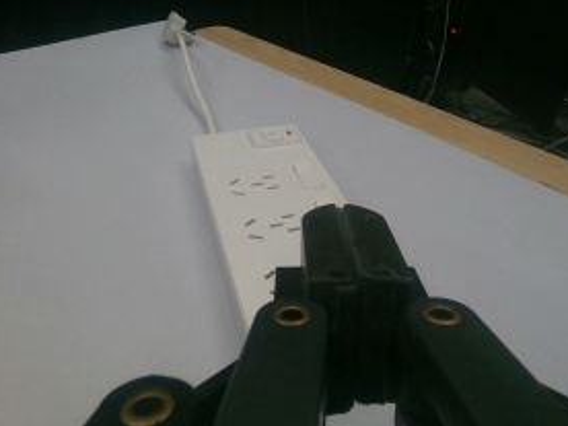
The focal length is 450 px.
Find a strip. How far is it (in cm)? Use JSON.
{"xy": [268, 215], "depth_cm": 27.3}
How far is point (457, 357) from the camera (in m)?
0.061
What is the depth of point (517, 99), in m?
1.847
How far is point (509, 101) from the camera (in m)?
1.877
